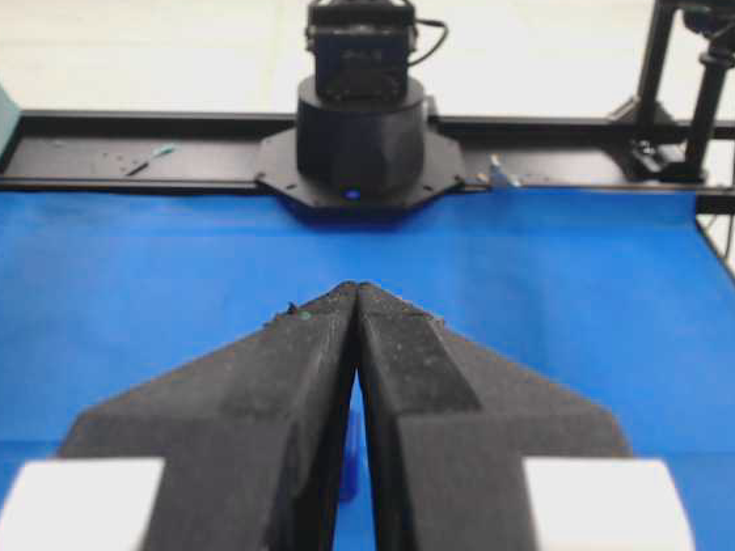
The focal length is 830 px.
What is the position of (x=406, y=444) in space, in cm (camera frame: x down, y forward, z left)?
(1.8, 9.1, -0.4)

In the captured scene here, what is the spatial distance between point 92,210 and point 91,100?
6.425 ft

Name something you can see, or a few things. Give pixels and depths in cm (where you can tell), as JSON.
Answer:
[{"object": "black frame rail", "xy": [139, 149], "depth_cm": 90.7}, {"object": "blue block", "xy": [349, 456]}]

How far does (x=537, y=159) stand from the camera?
0.90 metres

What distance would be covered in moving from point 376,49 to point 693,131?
357 millimetres

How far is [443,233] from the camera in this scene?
76.0cm

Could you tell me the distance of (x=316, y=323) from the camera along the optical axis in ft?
0.43

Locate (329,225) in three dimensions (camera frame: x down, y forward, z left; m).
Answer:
(-0.046, 0.766, 0.035)

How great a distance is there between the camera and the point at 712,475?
1.730 feet

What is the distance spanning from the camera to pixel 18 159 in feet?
2.89

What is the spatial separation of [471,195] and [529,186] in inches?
2.89

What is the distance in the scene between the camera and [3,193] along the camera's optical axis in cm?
80.2

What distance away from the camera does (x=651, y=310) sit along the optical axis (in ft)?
2.21

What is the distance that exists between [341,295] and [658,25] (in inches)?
33.30

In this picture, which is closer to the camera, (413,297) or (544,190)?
(413,297)

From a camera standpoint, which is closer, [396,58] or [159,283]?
[159,283]

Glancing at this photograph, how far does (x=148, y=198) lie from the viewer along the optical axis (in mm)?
797

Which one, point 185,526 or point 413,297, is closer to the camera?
point 185,526
